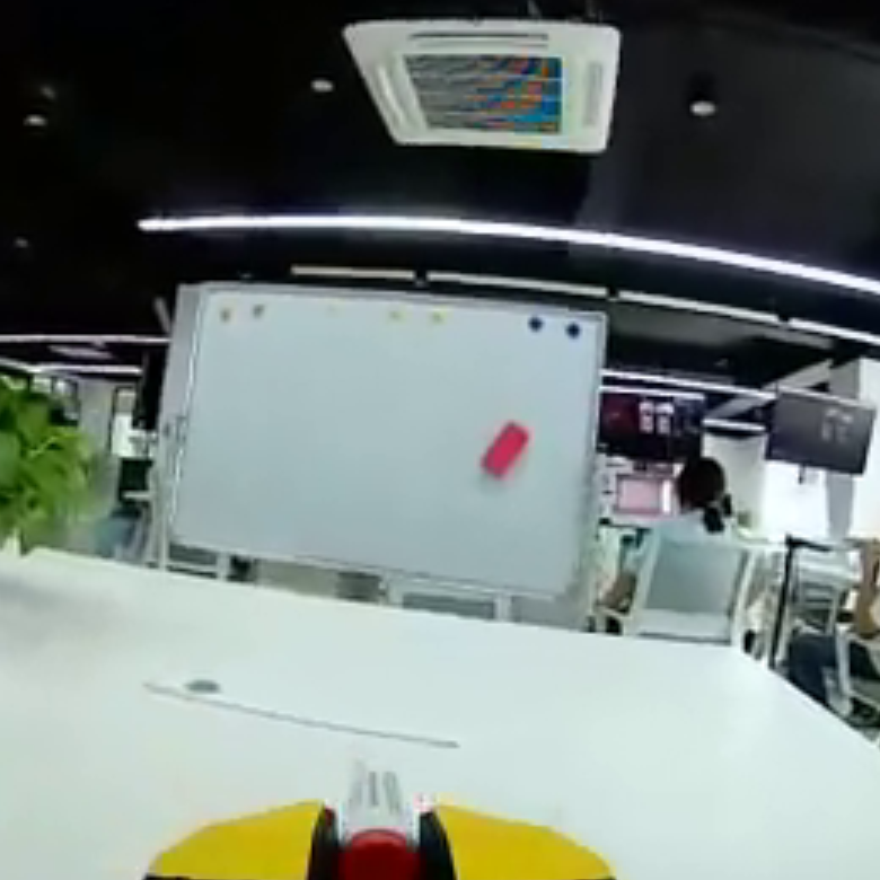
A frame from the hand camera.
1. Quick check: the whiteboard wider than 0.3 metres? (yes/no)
Yes.
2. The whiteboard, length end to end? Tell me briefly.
Best guess, 0.91 metres.
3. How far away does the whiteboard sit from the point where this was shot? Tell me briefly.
Around 1.49 metres.
